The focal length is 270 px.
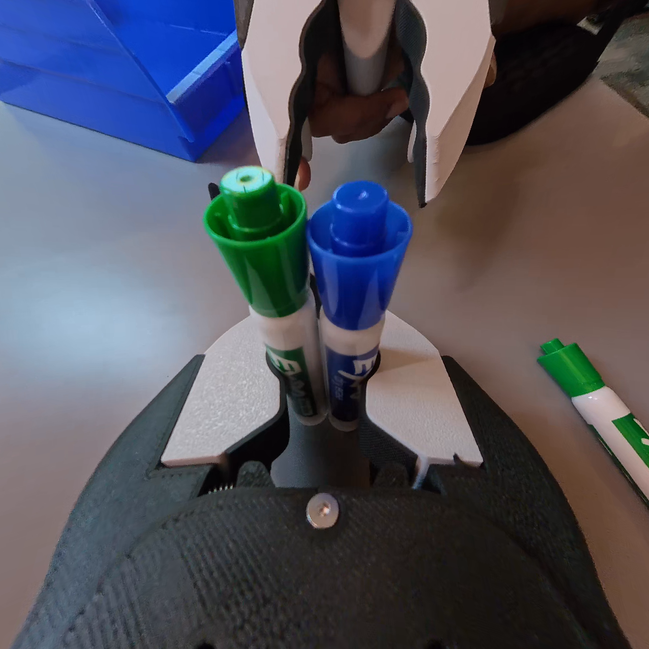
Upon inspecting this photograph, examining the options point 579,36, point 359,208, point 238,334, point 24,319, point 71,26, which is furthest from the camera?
point 579,36

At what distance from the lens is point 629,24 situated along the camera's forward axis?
1.567 metres

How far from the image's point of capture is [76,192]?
23.1 cm

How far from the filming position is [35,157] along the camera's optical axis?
25.2 centimetres

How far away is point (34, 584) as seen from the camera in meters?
0.129

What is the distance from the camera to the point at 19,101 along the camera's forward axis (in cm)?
27.0

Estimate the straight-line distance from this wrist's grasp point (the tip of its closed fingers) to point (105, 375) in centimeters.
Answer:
14.2

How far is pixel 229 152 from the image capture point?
0.780 feet

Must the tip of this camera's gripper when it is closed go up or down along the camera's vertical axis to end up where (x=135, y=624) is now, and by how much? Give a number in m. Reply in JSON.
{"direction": "down", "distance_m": 0.050}

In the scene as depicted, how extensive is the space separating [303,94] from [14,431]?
0.767 feet

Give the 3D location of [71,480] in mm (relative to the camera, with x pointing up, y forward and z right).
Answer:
(-83, 146, -136)

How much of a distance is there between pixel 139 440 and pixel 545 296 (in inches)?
8.36

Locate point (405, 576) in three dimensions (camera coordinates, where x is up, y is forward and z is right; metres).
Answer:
(-0.039, 0.042, 0.013)

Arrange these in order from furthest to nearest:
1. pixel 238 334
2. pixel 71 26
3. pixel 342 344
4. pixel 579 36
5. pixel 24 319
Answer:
pixel 579 36
pixel 24 319
pixel 71 26
pixel 238 334
pixel 342 344

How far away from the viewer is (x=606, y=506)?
12.6cm

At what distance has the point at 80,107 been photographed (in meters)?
0.234

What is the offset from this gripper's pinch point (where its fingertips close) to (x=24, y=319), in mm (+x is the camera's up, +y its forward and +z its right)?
(-5, 42, -205)

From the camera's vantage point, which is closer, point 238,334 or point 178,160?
point 238,334

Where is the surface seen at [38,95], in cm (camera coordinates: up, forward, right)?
(20.7, 24.5, -25.8)

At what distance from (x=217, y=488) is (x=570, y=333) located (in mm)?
195

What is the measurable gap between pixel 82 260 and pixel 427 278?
0.817 ft

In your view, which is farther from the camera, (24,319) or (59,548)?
(24,319)

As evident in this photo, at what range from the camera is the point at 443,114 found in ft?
0.304

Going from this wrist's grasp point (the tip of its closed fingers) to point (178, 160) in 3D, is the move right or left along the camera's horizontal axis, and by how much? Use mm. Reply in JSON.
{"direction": "left", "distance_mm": 127}

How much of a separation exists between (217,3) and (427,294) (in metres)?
0.385

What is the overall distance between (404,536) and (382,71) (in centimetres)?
20.6

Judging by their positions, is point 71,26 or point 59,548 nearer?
point 59,548
